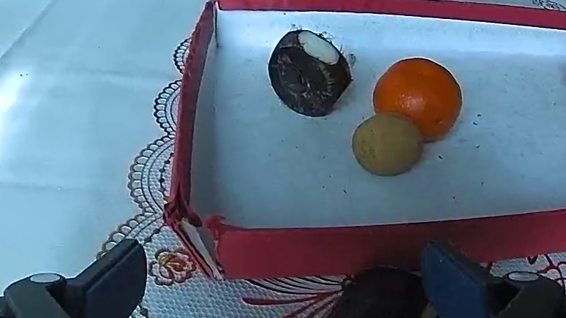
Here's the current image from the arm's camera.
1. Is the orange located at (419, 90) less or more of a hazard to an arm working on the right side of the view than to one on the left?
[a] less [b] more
[b] more
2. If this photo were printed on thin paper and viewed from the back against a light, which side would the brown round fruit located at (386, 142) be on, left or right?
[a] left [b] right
[a] left
